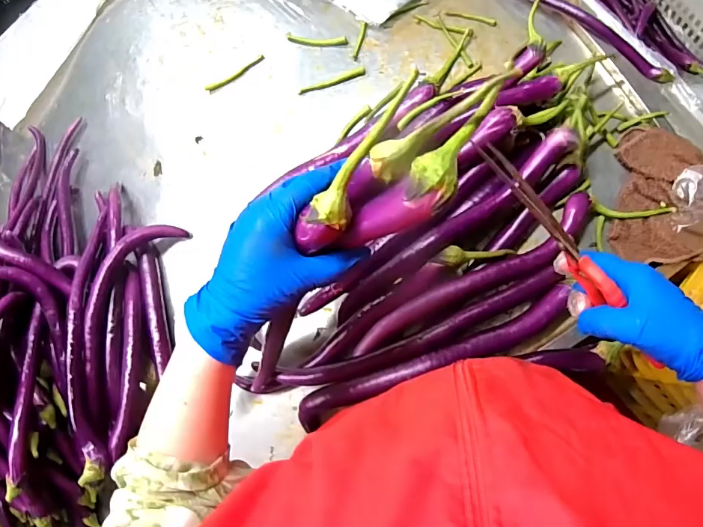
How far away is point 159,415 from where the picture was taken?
31.5cm

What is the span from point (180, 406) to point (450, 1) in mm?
584

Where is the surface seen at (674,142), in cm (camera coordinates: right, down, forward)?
(38.0, -15.6, 43.9)

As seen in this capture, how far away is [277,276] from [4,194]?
642 millimetres

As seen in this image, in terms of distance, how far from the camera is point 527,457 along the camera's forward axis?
0.710 feet

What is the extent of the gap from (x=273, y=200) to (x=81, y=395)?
1.252ft

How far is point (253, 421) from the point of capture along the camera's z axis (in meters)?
0.52

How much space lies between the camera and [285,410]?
0.51 metres

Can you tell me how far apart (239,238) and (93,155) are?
48.3 centimetres

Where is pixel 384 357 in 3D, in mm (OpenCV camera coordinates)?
(33, 95, 461)

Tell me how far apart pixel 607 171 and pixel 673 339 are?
0.988 ft

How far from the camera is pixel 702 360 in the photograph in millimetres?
240

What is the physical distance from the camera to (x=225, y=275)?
31.0 cm

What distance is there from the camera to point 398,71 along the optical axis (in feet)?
1.82

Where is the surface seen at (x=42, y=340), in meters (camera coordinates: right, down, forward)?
(-0.423, 0.094, 0.513)

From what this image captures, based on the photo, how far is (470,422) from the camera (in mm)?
256

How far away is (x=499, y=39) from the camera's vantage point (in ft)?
1.76
